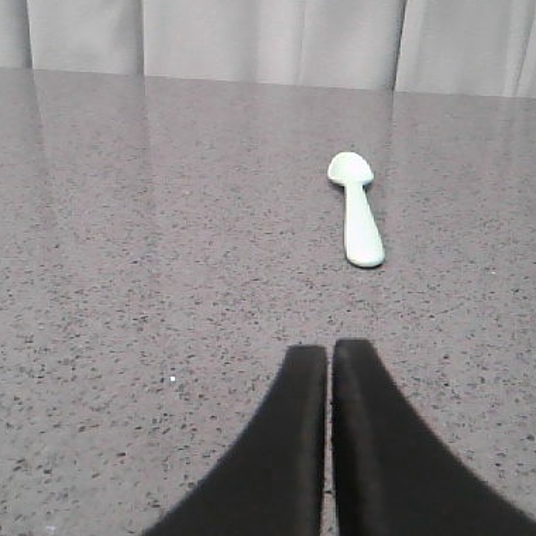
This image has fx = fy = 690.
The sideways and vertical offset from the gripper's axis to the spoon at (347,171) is 2.3 cm right and 8.5 cm down.
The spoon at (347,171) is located 38.5 cm from the end effector's fingertips.
